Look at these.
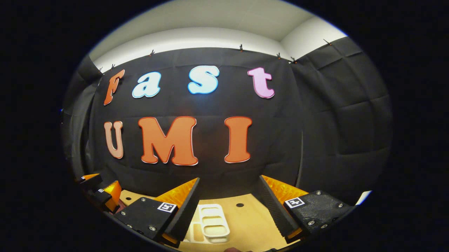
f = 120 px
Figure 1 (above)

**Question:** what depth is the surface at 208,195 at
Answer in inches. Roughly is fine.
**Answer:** 26 inches.

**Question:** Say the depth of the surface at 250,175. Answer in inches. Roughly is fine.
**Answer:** 27 inches.

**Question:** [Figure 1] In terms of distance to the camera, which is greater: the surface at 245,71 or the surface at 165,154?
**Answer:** The surface at 245,71.

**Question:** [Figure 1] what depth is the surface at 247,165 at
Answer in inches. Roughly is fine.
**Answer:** 26 inches.

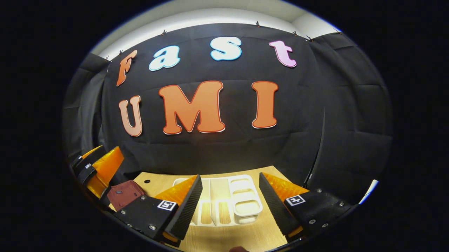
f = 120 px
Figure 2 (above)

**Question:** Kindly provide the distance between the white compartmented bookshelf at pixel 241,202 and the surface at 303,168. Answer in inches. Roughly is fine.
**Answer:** 30 inches.

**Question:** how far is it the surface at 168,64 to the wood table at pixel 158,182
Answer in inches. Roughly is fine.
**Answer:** 36 inches.

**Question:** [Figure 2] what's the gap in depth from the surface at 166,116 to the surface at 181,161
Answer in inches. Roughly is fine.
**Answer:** 4 inches.

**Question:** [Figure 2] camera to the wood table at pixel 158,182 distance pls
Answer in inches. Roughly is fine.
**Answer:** 25 inches.

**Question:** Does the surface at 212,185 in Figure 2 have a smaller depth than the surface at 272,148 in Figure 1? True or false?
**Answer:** True.

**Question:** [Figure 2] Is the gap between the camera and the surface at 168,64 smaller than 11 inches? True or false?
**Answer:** False.

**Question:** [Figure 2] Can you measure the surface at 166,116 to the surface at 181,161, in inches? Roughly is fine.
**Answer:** 14 inches.

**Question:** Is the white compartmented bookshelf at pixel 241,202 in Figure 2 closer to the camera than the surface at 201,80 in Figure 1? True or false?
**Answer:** True.

